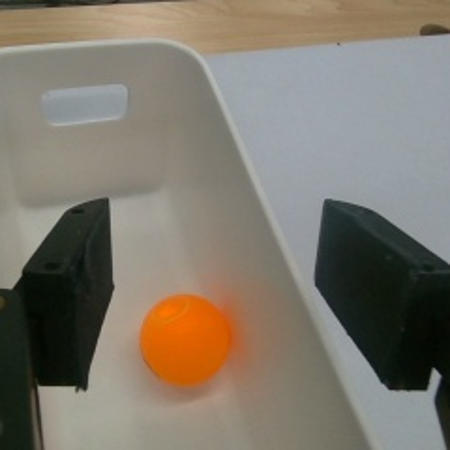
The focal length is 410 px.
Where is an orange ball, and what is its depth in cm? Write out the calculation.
Pixel: (186, 340)
Edge pixels: (147, 317), (226, 364)
Apparent size = √((226 − 147)² + (364 − 317)²) = 92 px
True size ≈ 4.4 cm
Distance from the camera = focal length × true size ÷ apparent size = 410 × 4.4 ÷ 92 = 19.6 cm
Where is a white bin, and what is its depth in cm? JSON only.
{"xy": [2, 120], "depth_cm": 18.5}
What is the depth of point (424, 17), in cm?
44.5
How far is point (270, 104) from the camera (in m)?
0.315
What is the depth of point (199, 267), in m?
0.225
